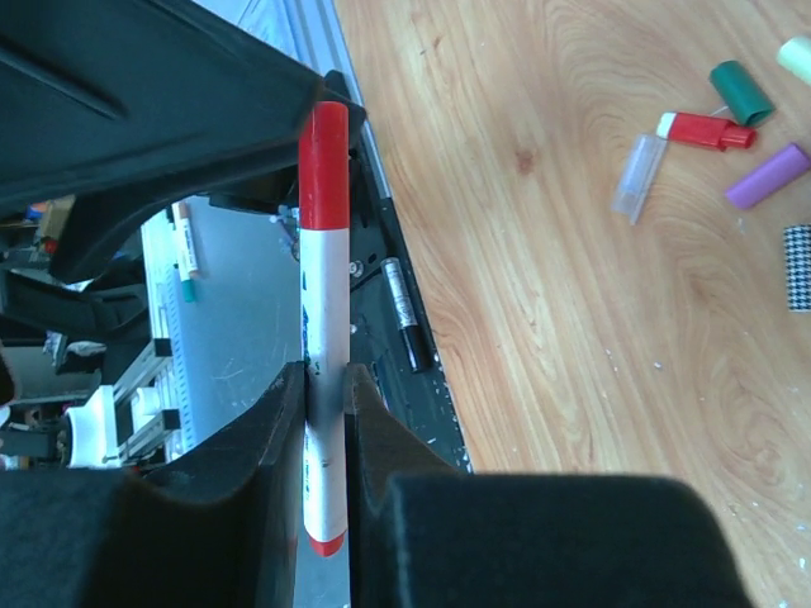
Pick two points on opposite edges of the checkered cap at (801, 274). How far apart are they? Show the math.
Physical size: about 3.5 cm
Edges: (798, 226), (804, 310)
Size in the image = sqrt((804 - 798)^2 + (310 - 226)^2) = 84 px
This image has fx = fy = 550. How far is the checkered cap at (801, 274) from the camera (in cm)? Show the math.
Depth = focal length * physical size / size in the image = 550 * 3.5 / 84 = 22.9 cm
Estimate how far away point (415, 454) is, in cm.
8.3
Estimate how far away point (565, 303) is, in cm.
31.2
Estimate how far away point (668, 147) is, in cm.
27.0
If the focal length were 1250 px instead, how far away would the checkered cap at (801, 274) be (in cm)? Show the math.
Depth = focal length * physical size / size in the image = 1250 * 3.5 / 84 = 52.1 cm
